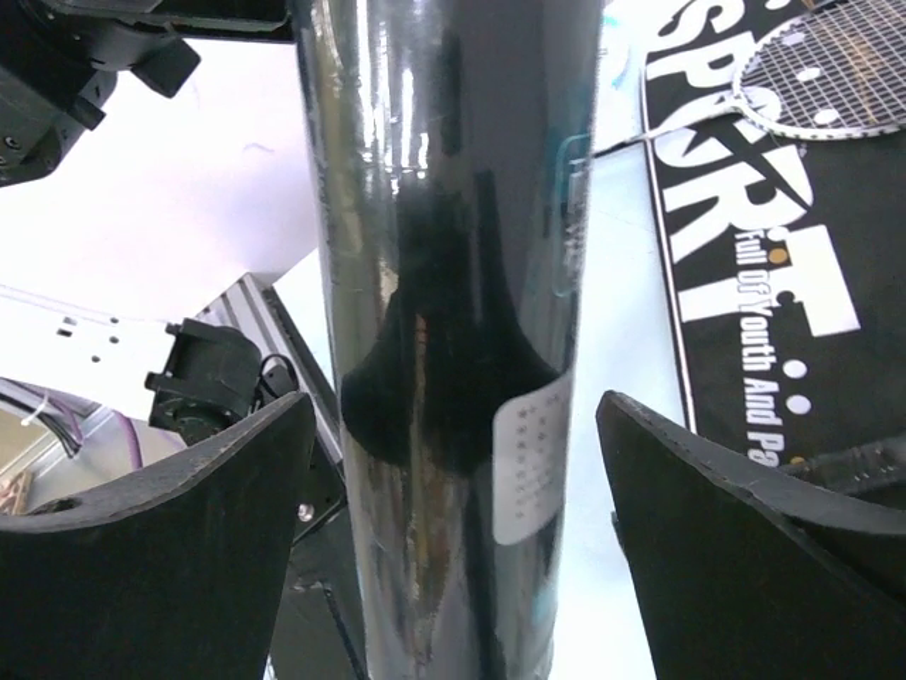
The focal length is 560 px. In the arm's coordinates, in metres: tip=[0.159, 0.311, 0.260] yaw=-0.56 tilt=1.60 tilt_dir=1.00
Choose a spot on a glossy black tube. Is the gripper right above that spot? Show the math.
Glossy black tube: at (450, 106)
Going straight down, the gripper lands at: (647, 622)
Gap right in the image: about 0.037 m, after correcting for the viewing angle (in raw pixels, the point is left of the landing spot)
Gap up in the image: about -0.003 m
Image right, in the arm's axes = (cos(yaw), sin(yaw)) = (cos(-0.56), sin(-0.56)) = (0.847, -0.531)
Image up, in the arm's axes = (-sin(yaw), cos(yaw)) = (0.531, 0.847)
Move = gap right * image right + gap up * image up = 0.037 * (0.847, -0.531) + (-0.003) * (0.531, 0.847) = (0.030, -0.022) m
Target = tip + move = (0.159, 0.311) + (0.030, -0.022) = (0.189, 0.289) m
Distance to move = sqrt(0.030^2 + (-0.022)^2) = 0.037 m
Lined up (within 0.02 m)? 0.037 >= 0.02, so no
